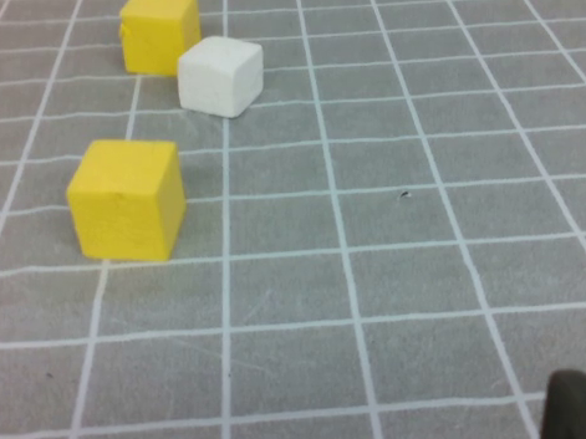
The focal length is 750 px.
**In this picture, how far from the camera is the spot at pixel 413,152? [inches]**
About 14.3 inches from the camera.

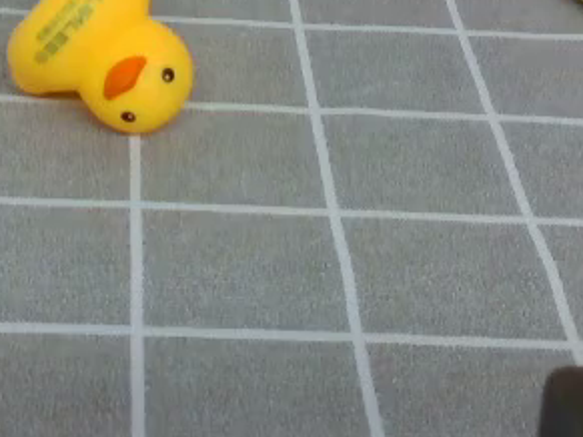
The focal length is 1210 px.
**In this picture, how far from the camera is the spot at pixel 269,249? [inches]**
About 11.1 inches from the camera.

